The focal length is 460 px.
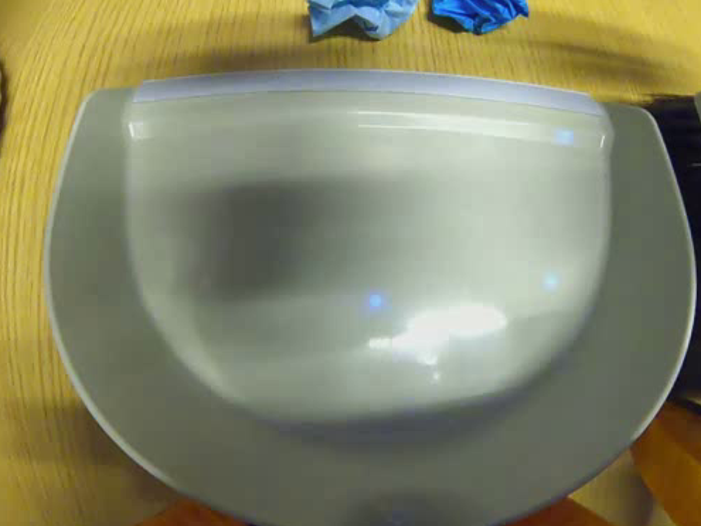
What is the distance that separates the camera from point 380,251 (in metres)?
0.150

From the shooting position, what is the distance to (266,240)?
0.496ft

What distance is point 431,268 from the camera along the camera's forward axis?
0.491 feet

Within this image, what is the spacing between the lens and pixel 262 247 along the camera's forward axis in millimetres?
151

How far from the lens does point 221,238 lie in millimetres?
151

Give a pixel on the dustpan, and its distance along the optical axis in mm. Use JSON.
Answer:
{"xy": [370, 267], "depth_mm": 150}
